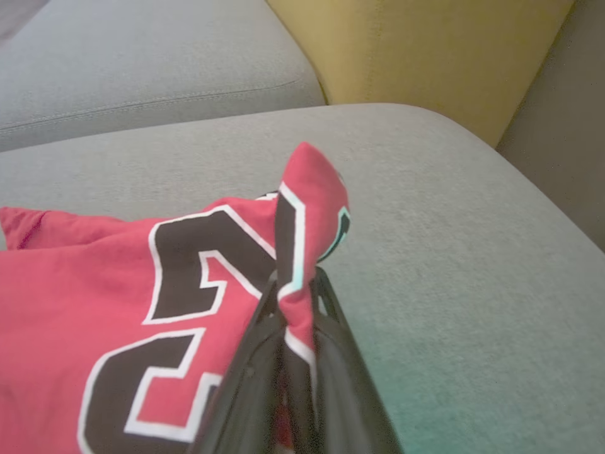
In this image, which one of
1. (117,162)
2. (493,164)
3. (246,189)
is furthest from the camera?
(493,164)

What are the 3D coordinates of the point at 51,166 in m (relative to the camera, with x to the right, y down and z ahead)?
(-0.214, -0.052, 0.258)

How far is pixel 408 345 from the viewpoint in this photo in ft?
0.518

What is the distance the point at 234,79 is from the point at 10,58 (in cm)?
37.9

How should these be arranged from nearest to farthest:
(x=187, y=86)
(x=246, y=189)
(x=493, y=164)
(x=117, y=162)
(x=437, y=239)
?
(x=437, y=239) < (x=246, y=189) < (x=117, y=162) < (x=493, y=164) < (x=187, y=86)

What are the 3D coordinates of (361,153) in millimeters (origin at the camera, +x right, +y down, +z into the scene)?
(52, -65, 283)

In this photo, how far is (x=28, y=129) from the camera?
1.294 feet

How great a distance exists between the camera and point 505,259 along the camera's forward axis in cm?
20.4

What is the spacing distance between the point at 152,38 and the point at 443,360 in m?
0.603

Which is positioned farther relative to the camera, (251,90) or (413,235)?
(251,90)

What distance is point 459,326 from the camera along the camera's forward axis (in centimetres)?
16.7

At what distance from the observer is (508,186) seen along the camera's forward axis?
0.268 meters

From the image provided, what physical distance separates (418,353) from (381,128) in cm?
23.7

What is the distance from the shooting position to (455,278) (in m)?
0.190

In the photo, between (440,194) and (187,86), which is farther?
(187,86)

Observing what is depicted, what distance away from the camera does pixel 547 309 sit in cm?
17.9

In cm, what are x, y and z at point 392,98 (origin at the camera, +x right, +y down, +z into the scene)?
(12.6, -17.9, 45.0)

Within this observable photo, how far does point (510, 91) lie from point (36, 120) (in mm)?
675

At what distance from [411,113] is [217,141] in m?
0.220

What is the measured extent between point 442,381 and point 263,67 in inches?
18.95

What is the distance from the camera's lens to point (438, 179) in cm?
26.3

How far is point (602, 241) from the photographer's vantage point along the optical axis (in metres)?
0.540
